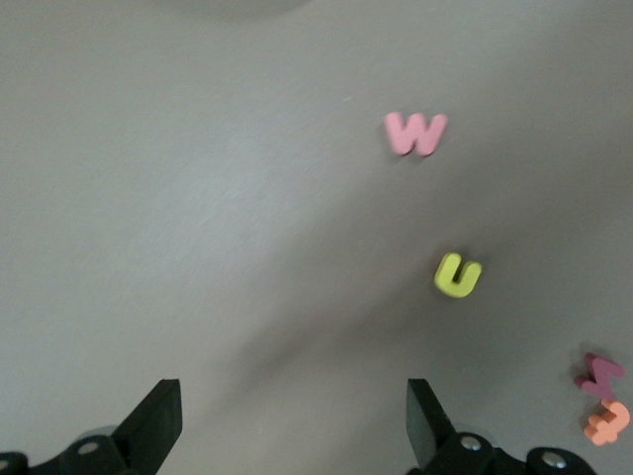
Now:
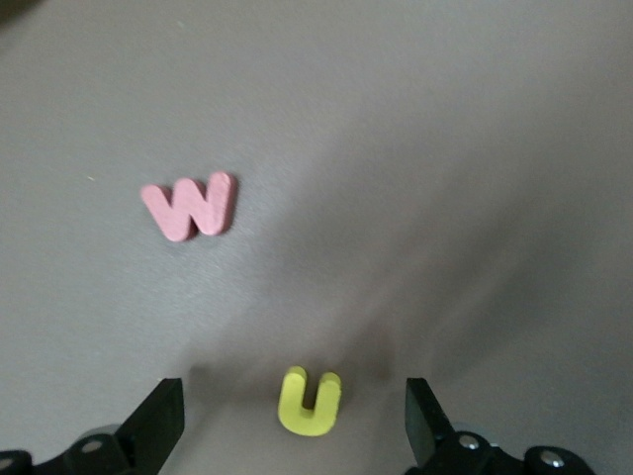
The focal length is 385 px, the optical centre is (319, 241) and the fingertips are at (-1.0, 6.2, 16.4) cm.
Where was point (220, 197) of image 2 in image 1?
[437, 131]
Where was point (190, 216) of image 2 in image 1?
[415, 139]
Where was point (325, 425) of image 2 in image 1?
[466, 290]
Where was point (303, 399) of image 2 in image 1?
[455, 273]
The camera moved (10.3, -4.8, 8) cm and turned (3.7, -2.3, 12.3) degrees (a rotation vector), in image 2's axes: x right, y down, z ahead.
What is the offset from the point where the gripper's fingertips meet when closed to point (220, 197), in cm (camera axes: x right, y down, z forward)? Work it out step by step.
Match in image 1: (437, 131)
Lens distortion: small
With the camera's turn undone = (437, 131) rotated by (-3.7, 2.3, -12.3) degrees = (428, 132)
Parallax in x = 428 - 220 = 208 px
Pixels from centre = 428 - 319 = 109 px
Depth = (focal length * move right - pixels from centre * move ahead) / parallax = (385 * 10.3 - 109 * 8) / 208 = (3965.5 - 872) / 208 = 3093.5 / 208 = 14.9 cm
Right of the camera = (x - centre x) * depth / focal length = (220 - 319) * 14.9 / 385 = -3.8 cm
Down from the camera = (y - centre y) * depth / focal length = (197 - 241) * 14.9 / 385 = -1.7 cm
Offset = (right, down, depth) - fingertips = (-3.8, -1.7, 14.9) - (-1.0, 6.2, 16.4) = (-2.8, -7.9, -1.5) cm
Between the fingers? no
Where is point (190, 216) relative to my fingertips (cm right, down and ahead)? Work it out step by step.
Match in image 1: (415, 139)
Lens distortion: small
With the camera's turn undone = (415, 139) rotated by (-3.7, 2.3, -12.3) degrees = (408, 145)
Parallax in x = 408 - 190 = 218 px
Pixels from centre = 408 - 319 = 89 px
Depth = (focal length * move right - pixels from centre * move ahead) / parallax = (385 * 10.3 - 89 * 8) / 218 = (3965.5 - 712) / 218 = 3253.5 / 218 = 14.9 cm
Right of the camera = (x - centre x) * depth / focal length = (190 - 319) * 14.9 / 385 = -5.0 cm
Down from the camera = (y - centre y) * depth / focal length = (216 - 241) * 14.9 / 385 = -1.0 cm
Offset = (right, down, depth) - fingertips = (-5.0, -1.0, 14.9) - (-1.0, 6.2, 16.4) = (-4.0, -7.2, -1.5) cm
Between the fingers? no
